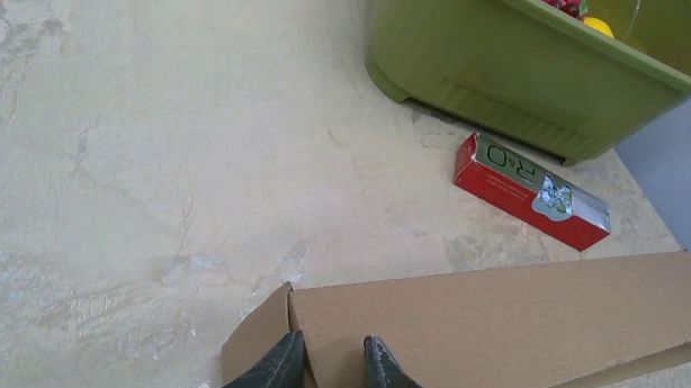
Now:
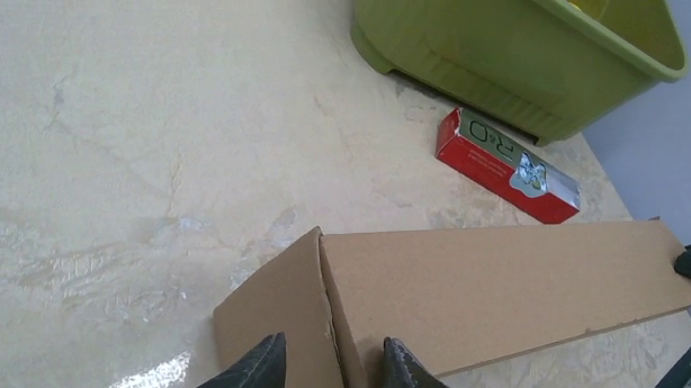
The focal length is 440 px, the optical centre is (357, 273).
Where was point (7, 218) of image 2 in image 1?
[30, 262]
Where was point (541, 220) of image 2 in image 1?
[569, 244]
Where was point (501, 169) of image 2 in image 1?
[522, 193]
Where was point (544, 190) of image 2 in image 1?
[569, 213]
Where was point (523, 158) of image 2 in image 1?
[546, 180]
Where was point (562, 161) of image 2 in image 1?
[591, 181]
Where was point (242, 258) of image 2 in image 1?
[252, 293]
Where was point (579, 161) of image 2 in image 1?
[611, 179]
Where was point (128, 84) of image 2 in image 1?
[147, 129]
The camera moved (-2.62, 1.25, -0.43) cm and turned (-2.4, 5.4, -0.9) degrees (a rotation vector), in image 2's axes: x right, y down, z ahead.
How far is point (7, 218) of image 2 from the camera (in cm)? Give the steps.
Match in image 1: (30, 262)
Lens distortion: small
Without the rotation = (30, 262) rotated by (2.4, -5.4, 0.9) degrees = (-40, 236)
Parallax in x = -40 - 7 = -47 px
Pixels from centre = -40 - 357 = -397 px
Depth = (focal length × move right - pixels from centre × move ahead) / parallax = (440 × (-2.62) - (-397) × (-0.43)) / (-47) = (-1152.8 - 170.71) / (-47) = -1323.51 / (-47) = 28.2 cm
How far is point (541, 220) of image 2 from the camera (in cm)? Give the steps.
Match in image 1: (569, 244)
Lens distortion: small
Without the rotation = (569, 244) rotated by (2.4, -5.4, 0.9) degrees = (521, 230)
Parallax in x = 521 - 541 = -20 px
Pixels from centre = 521 - 357 = 164 px
Depth = (focal length × move right - pixels from centre × move ahead) / parallax = (440 × (-2.62) - 164 × (-0.43)) / (-20) = (-1152.8 - (-70.52)) / (-20) = -1082.28 / (-20) = 54.1 cm
